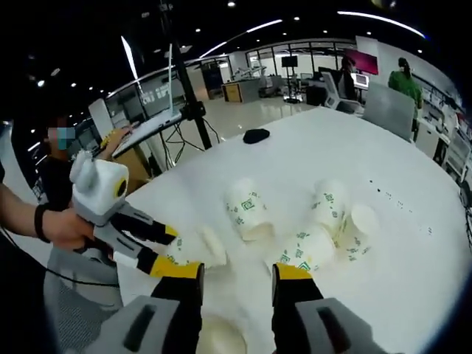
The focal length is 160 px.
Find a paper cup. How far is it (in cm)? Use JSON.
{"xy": [246, 209], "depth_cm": 24.2}
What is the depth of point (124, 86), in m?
3.682
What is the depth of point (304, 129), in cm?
54.4
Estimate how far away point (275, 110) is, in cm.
311.5
